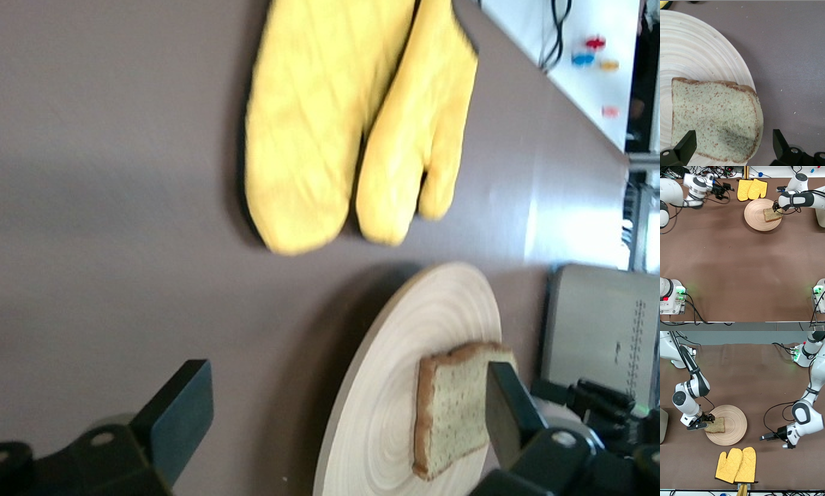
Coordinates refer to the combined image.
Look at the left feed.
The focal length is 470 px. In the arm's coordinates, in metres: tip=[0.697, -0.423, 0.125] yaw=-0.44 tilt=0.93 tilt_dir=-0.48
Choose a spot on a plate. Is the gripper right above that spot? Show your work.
Plate: pixel (393, 401)
Going straight down, the gripper lands at: (159, 318)
Offset right in the image ≈ 0.187 m
Offset up in the image ≈ -0.127 m
Image right, in the arm's axes = (cos(yaw), sin(yaw)) = (cos(-0.44), sin(-0.44)) = (0.905, -0.426)
Image up, in the arm's axes = (-sin(yaw), cos(yaw)) = (0.426, 0.905)
Move = offset right × image right + offset up × image up = 0.187 × (0.905, -0.426) + (-0.127) × (0.426, 0.905) = (0.115, -0.195) m
Target = tip + move = (0.697, -0.423) + (0.115, -0.195) = (0.812, -0.618) m
Length of the move = √(0.115² + (-0.195)²) = 0.226 m
Lined up (within 0.02 m)? 0.226 ≥ 0.02, so no
